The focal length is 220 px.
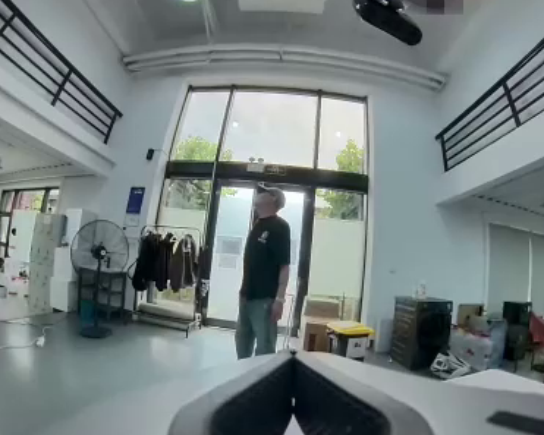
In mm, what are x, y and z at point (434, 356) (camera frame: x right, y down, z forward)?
(1960, 1654, 1932)

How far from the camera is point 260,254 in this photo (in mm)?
1661

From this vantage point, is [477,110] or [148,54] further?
[148,54]

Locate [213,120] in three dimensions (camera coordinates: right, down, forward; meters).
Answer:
(-1.113, -1.838, 4.014)

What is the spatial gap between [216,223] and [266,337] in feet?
7.84

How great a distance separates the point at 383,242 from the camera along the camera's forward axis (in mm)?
3111

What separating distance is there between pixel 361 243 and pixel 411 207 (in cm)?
102.8

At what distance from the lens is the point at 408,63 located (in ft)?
11.57

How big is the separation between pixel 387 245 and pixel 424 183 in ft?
4.27

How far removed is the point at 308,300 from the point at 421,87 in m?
4.46

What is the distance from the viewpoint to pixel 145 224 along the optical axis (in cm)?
332.9

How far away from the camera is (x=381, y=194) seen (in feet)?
10.72

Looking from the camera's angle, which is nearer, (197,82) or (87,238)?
(87,238)

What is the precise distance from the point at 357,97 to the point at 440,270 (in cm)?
355.4

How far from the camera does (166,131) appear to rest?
12.118ft

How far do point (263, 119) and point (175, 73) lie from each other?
2.14m

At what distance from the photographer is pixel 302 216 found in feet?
11.61

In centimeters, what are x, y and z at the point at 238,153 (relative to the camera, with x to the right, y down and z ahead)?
(-59.3, -113.4, 382.2)

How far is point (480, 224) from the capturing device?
302.7cm

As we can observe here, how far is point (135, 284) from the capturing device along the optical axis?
2940 mm
